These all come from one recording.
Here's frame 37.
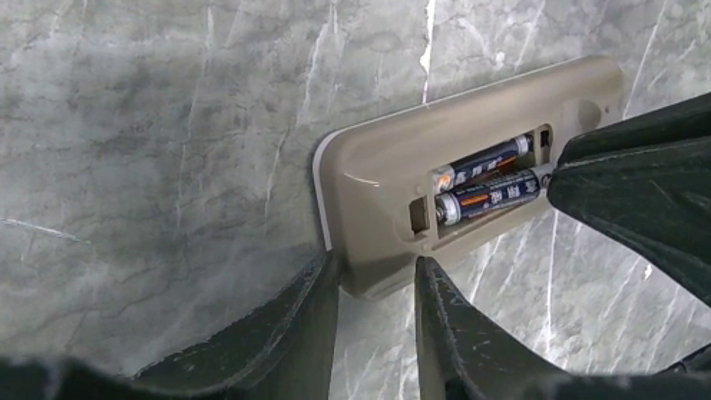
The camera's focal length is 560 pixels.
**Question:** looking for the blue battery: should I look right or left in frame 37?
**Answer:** right

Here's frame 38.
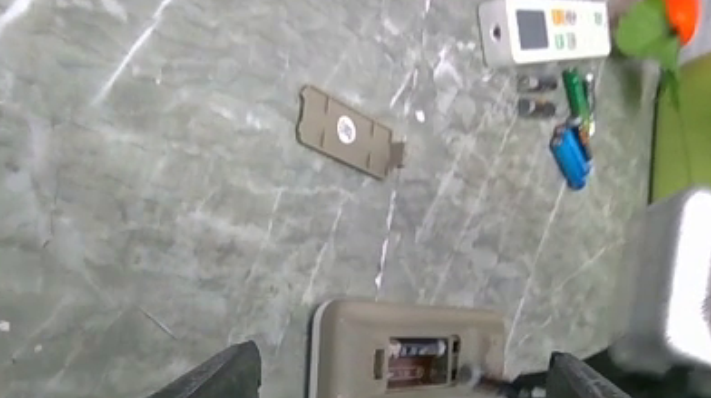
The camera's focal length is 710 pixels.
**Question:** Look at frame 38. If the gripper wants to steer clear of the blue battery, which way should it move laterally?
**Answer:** left

